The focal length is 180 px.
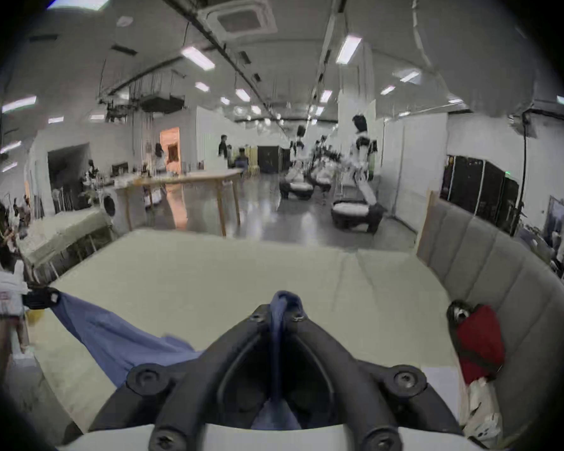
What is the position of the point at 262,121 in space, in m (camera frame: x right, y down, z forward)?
(-0.841, -4.565, 7.044)

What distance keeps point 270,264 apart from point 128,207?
8.603ft

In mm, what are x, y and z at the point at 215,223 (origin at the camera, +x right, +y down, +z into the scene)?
(-1033, -38, 2665)

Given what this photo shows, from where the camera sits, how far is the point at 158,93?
407.1 cm

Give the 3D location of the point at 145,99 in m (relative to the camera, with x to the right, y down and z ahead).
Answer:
(-4.733, -4.525, 4.040)

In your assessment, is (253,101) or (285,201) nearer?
(285,201)

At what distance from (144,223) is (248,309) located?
9.956 feet

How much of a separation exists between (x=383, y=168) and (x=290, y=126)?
5545 millimetres

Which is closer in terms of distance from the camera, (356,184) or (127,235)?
(127,235)

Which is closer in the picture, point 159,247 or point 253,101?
point 159,247

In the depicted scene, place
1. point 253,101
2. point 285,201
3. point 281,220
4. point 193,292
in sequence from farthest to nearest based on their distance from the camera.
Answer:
1. point 253,101
2. point 285,201
3. point 281,220
4. point 193,292

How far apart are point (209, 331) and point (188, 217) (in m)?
2.89

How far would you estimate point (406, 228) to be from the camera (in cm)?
250.1

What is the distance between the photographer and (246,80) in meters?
4.88

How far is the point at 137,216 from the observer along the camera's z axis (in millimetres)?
2331

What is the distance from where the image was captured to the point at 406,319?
1.548 ft

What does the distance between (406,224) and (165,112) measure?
8671 mm

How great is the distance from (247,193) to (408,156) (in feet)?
12.44

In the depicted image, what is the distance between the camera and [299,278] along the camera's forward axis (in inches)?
28.42

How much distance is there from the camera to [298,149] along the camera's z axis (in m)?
3.46

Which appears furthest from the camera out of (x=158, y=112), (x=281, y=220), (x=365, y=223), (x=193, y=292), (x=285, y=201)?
(x=158, y=112)

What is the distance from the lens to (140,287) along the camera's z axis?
1.913ft

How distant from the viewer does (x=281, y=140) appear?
7353 millimetres
